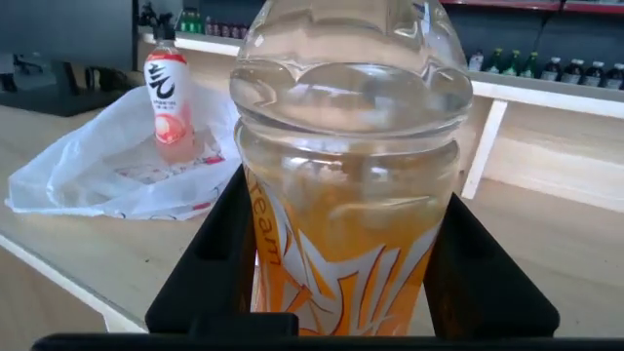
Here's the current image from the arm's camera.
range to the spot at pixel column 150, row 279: 32.9 cm
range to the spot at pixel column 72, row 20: 77.2 cm
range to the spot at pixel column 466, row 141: 56.2 cm
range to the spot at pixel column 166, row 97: 51.1 cm
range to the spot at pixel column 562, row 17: 154.4 cm
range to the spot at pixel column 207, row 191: 43.1 cm
